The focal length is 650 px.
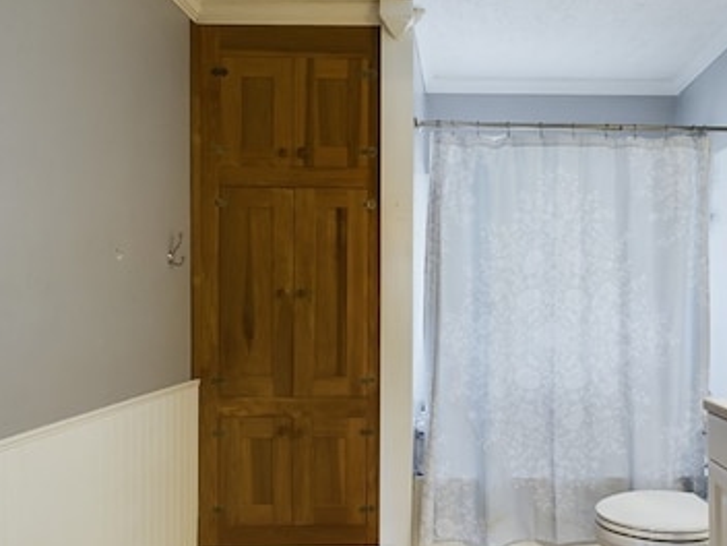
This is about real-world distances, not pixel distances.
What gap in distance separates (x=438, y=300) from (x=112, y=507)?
1.38 m

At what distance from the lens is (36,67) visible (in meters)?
1.88

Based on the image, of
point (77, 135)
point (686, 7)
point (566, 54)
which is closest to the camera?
point (77, 135)

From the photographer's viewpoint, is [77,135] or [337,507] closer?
[77,135]

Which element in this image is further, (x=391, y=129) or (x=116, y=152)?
(x=391, y=129)

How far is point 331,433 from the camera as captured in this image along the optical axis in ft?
9.42

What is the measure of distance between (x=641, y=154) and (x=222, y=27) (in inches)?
74.2

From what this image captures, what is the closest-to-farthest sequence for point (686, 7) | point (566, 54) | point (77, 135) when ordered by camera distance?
1. point (77, 135)
2. point (686, 7)
3. point (566, 54)

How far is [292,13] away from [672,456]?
2500mm

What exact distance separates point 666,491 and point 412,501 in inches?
41.5

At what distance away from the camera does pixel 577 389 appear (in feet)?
8.90

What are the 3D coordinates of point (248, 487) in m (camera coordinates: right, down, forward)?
(-0.46, 0.89, 2.93)

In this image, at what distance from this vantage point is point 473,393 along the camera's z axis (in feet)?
9.26

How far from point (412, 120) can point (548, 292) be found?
0.94 metres

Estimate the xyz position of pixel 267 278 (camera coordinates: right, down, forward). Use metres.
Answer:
(-0.39, 0.02, 2.89)

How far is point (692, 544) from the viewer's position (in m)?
2.01

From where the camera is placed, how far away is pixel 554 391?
273cm

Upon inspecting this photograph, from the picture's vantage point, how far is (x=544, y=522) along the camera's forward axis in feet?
9.09

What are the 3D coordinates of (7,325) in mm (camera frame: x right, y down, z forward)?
(-846, 123, 1784)

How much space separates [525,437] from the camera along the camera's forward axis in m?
2.77

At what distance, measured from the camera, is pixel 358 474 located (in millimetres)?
2861

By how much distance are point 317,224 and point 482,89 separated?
1.56 meters

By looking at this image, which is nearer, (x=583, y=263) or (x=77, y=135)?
(x=77, y=135)
